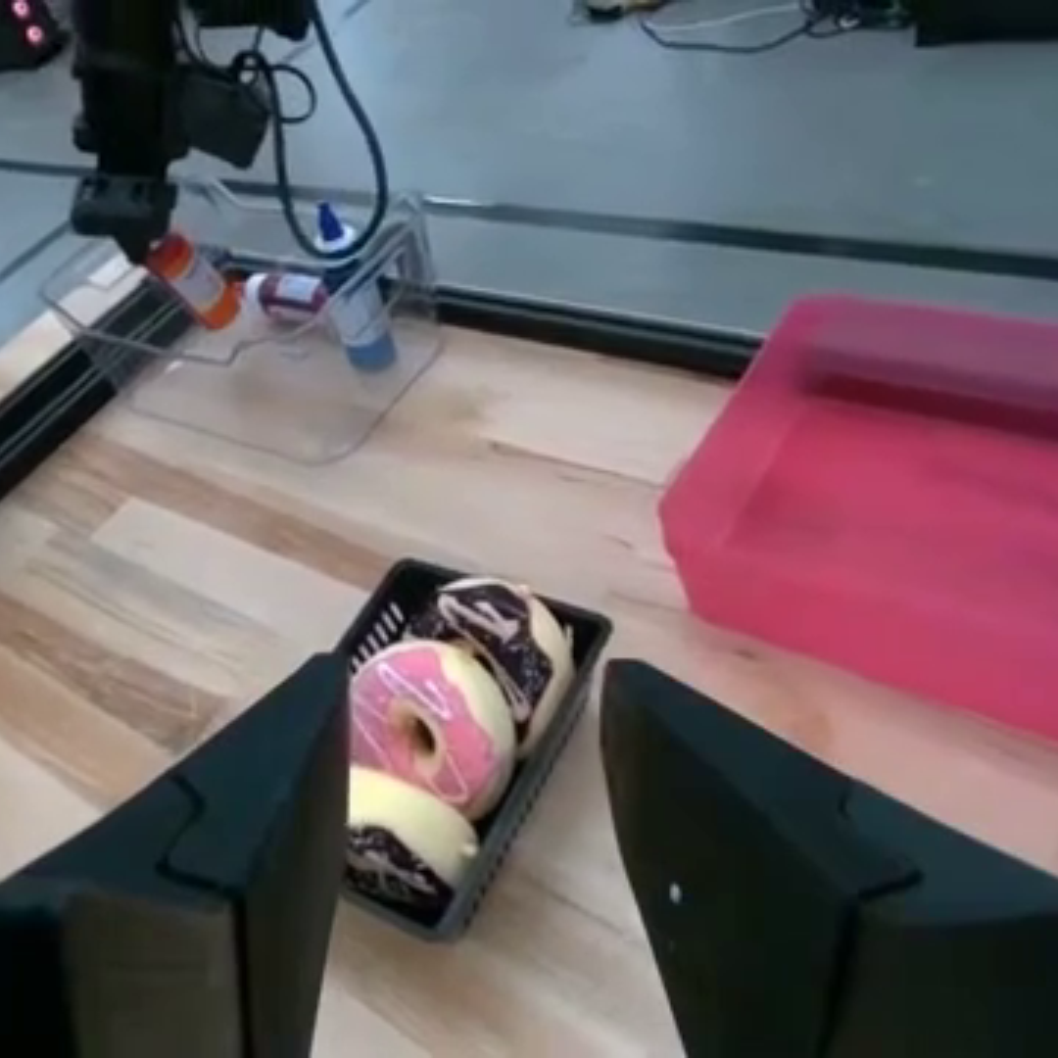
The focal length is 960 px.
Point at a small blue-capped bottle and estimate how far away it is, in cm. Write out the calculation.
Position in the image: (360, 312)
Edges: (320, 207), (375, 372)
Size in the image = sqrt((375 - 320)^2 + (372 - 207)^2) = 174 px
Physical size ≈ 11.6 cm
Distance = focal length * physical size / size in the image = 960 * 11.6 / 174 = 64.0 cm
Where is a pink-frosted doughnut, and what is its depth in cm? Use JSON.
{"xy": [430, 715], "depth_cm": 39.7}
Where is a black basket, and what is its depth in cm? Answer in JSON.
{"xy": [418, 577], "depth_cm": 46.6}
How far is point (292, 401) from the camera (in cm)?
68.2
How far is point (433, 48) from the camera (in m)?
3.563
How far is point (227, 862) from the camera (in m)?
0.062
